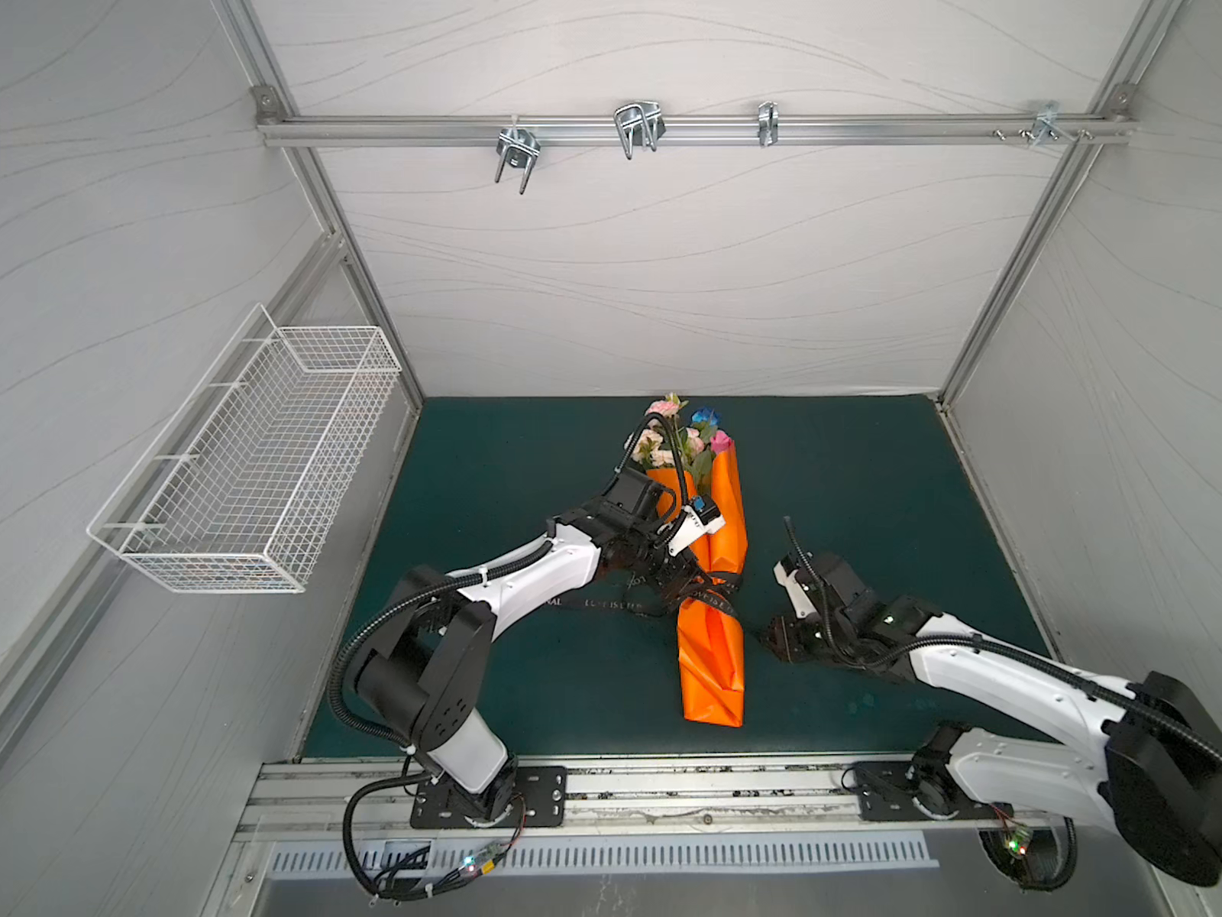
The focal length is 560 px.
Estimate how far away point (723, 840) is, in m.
0.723
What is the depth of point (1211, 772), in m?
0.438
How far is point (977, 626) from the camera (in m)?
0.574
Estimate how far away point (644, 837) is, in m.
0.727
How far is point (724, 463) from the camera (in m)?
0.957
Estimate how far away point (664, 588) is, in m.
0.777
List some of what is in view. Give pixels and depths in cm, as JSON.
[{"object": "white slotted cable duct", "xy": [880, 847], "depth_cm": 72.3}, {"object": "metal bracket clamp", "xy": [1047, 124], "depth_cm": 78.2}, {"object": "aluminium crossbar rail", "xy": [269, 130], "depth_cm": 78.7}, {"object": "metal ring clamp", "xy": [768, 127], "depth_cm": 80.0}, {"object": "white wire basket", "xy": [245, 487], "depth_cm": 69.6}]
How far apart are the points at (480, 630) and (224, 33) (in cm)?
84.7
